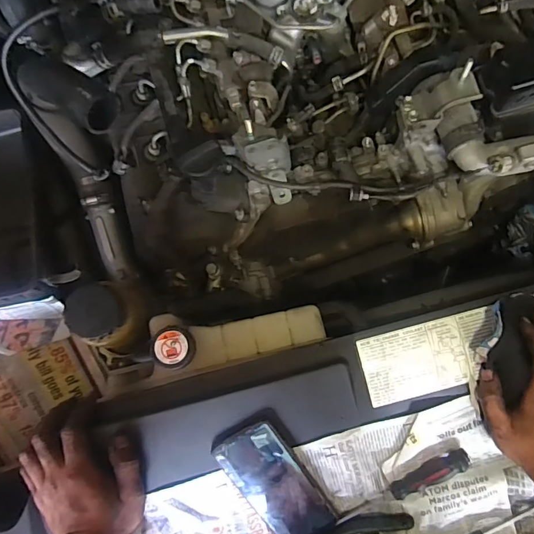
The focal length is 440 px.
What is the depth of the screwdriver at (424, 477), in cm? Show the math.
Opposite edges: (389, 492), (468, 455)
True span across the line of sight ≈ 10.3 cm
Span in pixels = √((468 − 389)² + (492 − 455)²) = 87 px
Depth = focal length × true span / span in pixels = 440 × 10.3 / 87 = 52.1 cm
